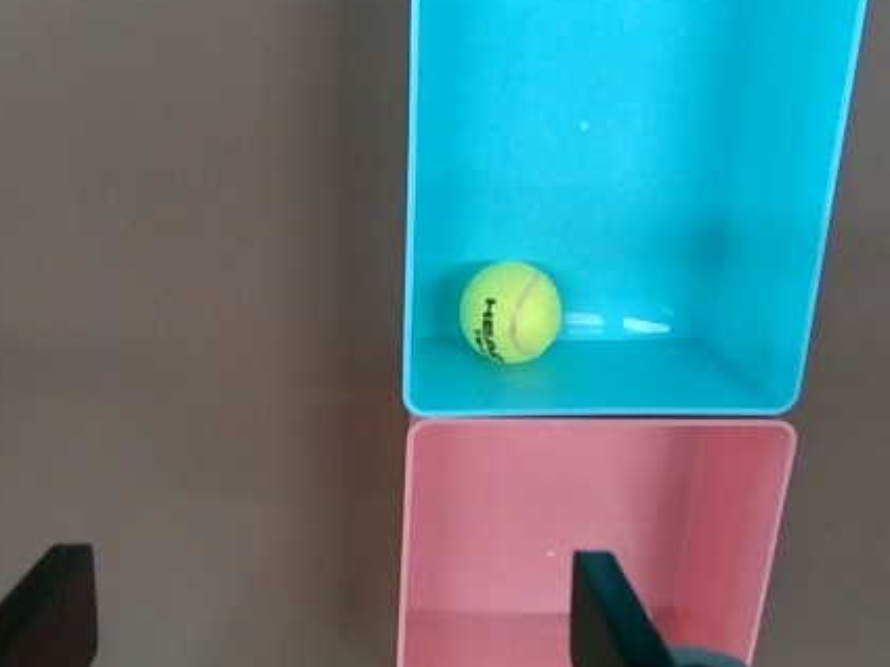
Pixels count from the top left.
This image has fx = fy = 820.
**Locate a blue bin and estimate the distance from the camera (centimeters).**
(811, 145), 47 cm

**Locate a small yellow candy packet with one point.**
This photo doesn't show any small yellow candy packet.

**Locate a ball and estimate the distance from the camera (centimeters).**
(509, 313), 53 cm

